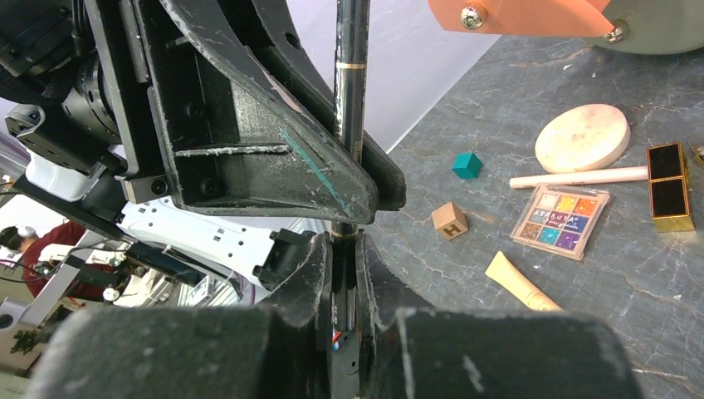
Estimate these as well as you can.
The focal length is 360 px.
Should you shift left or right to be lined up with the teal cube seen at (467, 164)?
Right

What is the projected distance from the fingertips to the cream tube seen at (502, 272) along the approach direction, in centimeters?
9.1 centimeters

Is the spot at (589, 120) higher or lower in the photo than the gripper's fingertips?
Higher

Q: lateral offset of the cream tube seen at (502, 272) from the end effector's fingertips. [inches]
Right: 6.1 inches

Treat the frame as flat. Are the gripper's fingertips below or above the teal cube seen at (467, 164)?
Below

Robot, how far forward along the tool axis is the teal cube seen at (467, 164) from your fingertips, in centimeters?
25.0 centimeters

